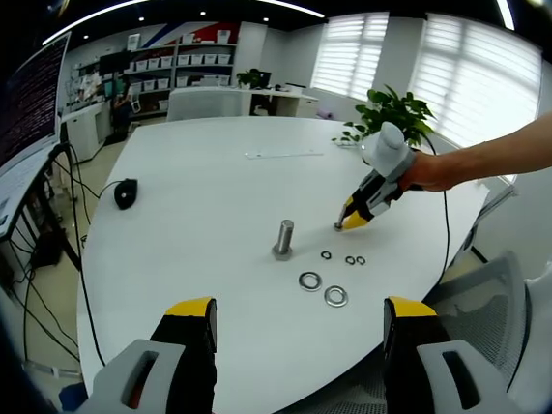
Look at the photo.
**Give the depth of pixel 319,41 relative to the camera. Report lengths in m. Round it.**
3.38

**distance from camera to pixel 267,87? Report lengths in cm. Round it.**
319

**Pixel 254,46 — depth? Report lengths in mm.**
3727

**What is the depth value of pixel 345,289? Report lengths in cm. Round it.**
29

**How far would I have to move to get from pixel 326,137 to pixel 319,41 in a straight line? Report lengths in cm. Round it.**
418

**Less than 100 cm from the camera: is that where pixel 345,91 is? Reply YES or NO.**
NO.

